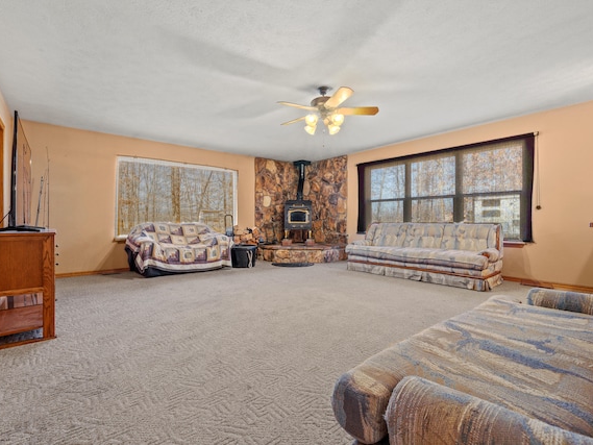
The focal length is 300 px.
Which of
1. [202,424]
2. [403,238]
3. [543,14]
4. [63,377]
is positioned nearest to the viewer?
[202,424]

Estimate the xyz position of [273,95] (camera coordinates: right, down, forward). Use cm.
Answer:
(-30, -160, 381)

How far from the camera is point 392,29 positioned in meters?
2.54

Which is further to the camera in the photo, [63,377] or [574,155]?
[574,155]

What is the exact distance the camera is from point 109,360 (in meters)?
1.94

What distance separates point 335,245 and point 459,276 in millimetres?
3202

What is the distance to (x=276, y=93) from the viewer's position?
3.75 meters

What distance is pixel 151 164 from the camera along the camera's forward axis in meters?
5.96

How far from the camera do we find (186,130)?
17.4 ft

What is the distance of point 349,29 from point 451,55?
1125 mm

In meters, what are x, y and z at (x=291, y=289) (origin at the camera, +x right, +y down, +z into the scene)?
(-0.08, 0.88, 4.01)

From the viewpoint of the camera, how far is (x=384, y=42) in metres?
2.70

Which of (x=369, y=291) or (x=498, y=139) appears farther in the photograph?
(x=498, y=139)

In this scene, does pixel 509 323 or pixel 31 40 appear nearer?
pixel 509 323

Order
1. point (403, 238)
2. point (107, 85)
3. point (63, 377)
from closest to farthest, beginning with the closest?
point (63, 377)
point (107, 85)
point (403, 238)

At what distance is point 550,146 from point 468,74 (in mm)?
2171

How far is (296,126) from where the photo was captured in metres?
5.12

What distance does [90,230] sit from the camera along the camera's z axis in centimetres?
521

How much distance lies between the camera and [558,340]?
47.9 inches

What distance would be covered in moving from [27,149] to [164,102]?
2.02 metres

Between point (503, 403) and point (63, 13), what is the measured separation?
3.49 meters

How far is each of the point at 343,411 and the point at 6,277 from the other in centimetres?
260

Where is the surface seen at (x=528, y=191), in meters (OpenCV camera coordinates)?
(3.49, -0.47, 4.67)
